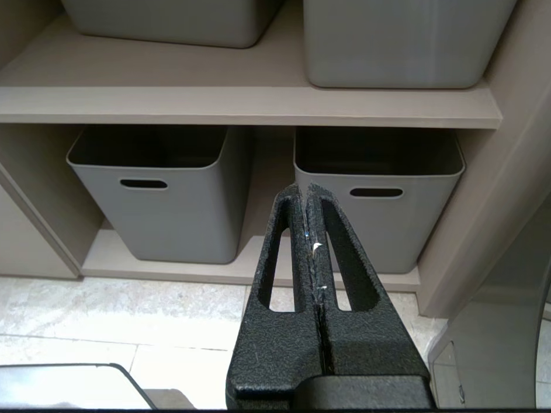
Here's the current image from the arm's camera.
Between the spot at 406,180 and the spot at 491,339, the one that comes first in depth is the spot at 491,339.
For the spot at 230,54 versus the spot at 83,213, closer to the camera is the spot at 230,54.
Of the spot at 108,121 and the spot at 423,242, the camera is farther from the spot at 423,242.
